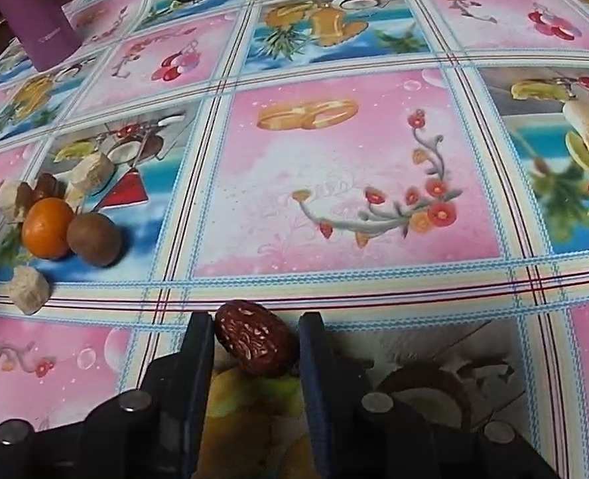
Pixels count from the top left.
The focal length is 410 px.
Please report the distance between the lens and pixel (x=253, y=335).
I'd say 12.0cm.
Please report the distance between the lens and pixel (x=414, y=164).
I'd say 17.5cm.
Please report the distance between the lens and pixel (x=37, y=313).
I'd say 16.8cm.
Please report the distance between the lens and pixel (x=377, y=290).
I'd say 14.4cm.
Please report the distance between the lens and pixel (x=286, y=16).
I'd say 29.8cm.
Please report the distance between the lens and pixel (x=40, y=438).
I'd say 6.7cm.
